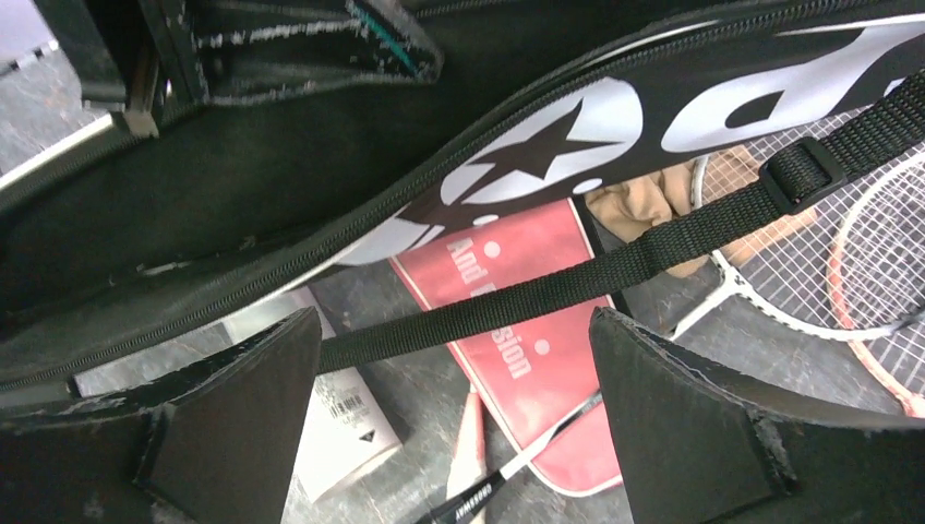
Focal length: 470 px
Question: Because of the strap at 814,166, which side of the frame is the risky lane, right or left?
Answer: Right

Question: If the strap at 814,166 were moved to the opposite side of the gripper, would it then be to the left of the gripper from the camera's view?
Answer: Yes

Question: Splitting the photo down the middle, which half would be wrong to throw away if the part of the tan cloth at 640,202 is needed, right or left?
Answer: Right

